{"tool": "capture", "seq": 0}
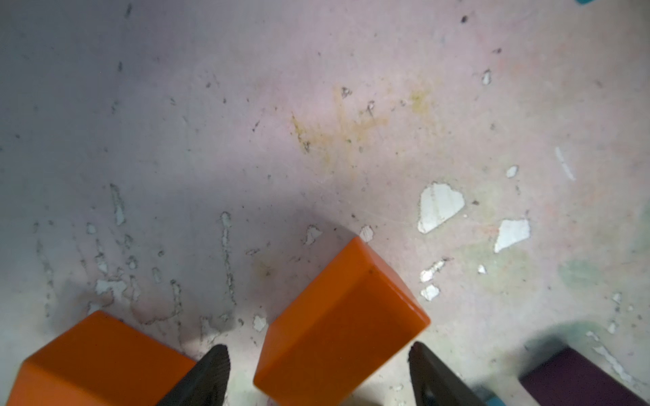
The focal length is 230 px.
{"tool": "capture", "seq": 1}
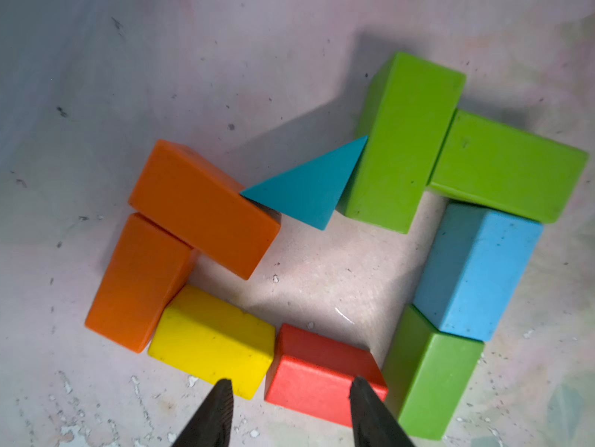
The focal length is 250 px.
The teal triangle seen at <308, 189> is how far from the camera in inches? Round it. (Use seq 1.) roughly 4 inches
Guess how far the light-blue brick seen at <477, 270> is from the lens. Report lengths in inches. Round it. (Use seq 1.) roughly 5 inches
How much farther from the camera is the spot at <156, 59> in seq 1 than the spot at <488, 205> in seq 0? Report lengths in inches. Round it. 1 inch
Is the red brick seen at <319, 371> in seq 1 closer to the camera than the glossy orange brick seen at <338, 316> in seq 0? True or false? false
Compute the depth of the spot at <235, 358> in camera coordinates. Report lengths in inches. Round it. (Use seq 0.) roughly 4 inches
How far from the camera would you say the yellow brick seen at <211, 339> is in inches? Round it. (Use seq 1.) roughly 5 inches
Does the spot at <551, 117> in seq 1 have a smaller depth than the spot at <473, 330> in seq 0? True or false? false
